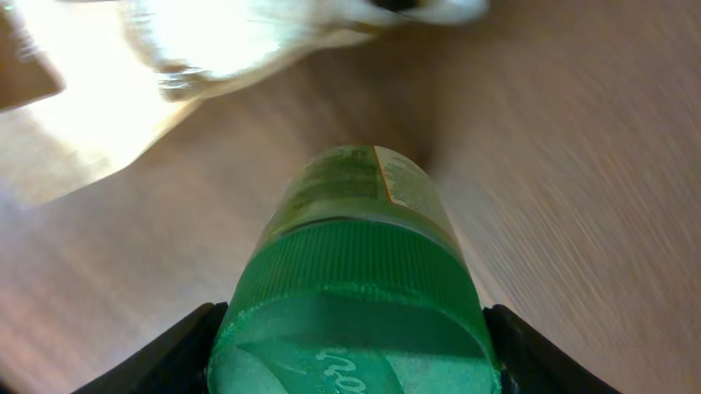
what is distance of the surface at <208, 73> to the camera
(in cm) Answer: The surface at <208, 73> sits about 14.6 centimetres away.
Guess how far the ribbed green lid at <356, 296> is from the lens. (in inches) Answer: Looks like 2.6 inches.
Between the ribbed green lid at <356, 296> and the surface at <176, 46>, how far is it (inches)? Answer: Around 5.1 inches, point to point.
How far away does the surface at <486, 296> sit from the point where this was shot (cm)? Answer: Depth: 18.9 centimetres.
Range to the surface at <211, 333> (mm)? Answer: 79 millimetres or so.
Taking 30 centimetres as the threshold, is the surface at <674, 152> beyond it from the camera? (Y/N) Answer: N
